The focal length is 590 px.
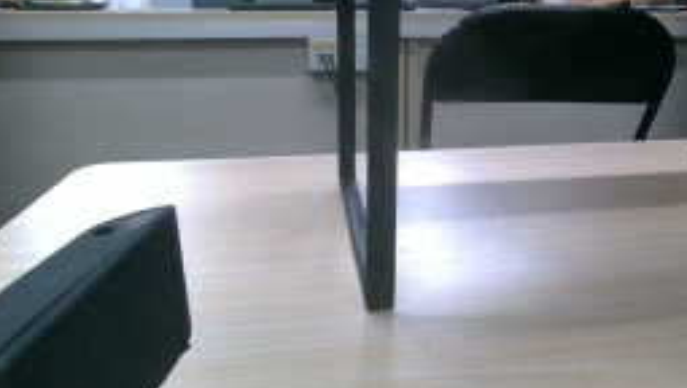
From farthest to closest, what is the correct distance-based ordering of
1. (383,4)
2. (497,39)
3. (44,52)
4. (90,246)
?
(44,52) > (497,39) > (383,4) > (90,246)

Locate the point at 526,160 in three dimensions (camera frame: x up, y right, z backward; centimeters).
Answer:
(3.0, 16.5, -51.3)

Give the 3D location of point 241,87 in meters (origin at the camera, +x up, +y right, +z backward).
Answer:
(0.268, -0.252, -1.507)

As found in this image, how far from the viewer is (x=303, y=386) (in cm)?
21.2

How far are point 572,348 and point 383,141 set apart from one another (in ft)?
0.373

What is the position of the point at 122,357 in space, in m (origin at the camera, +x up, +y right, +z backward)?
(-0.024, -0.032, -0.089)

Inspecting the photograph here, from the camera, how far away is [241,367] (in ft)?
0.738

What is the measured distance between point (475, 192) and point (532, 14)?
1.885ft

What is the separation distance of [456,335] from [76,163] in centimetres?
145.0

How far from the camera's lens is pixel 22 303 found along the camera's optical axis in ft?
0.249

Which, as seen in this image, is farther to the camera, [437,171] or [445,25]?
[445,25]

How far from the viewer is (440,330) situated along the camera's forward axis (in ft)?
0.802

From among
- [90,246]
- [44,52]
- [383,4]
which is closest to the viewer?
[90,246]

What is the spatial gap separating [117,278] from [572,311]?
8.62 inches

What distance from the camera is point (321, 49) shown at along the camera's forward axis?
1501mm

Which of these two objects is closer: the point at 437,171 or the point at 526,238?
the point at 526,238

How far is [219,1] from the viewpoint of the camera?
2.277 metres

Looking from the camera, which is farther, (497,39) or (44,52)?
(44,52)

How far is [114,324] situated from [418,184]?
1.245ft

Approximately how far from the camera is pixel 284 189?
1.472ft

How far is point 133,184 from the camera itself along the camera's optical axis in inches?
18.97

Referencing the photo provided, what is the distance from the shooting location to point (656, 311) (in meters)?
0.253

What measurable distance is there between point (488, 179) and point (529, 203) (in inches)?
2.47
